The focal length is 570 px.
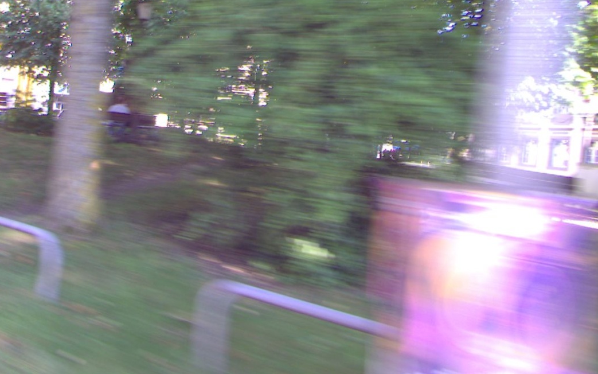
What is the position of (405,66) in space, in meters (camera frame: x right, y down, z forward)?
(0.84, -0.93, 4.59)

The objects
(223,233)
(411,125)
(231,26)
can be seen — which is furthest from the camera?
(223,233)

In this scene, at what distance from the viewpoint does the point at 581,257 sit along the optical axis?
2148mm

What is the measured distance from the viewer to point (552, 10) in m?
2.03

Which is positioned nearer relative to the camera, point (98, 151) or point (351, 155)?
point (351, 155)

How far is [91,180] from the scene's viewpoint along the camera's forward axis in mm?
5361

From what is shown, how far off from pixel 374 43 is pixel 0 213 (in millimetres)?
4931

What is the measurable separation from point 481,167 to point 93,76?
3.87 m

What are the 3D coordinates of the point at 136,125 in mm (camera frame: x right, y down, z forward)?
(-4508, -1614, 15215)

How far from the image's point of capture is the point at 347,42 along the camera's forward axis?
4.25 metres

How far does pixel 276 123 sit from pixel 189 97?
0.76m

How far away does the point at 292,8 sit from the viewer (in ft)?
15.2

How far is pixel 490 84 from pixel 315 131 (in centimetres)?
187

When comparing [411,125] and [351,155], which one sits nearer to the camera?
[351,155]

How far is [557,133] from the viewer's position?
210 cm

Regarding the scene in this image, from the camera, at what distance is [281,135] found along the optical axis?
405 cm

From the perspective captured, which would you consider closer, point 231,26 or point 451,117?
point 451,117

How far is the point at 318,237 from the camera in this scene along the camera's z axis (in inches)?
199

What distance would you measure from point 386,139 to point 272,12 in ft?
4.83

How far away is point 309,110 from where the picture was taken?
4.19 m

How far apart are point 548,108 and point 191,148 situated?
10.2ft

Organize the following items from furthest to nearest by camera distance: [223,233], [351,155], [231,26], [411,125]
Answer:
[223,233], [231,26], [411,125], [351,155]

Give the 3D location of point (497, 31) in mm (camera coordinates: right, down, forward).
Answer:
(1711, -1308, 5024)
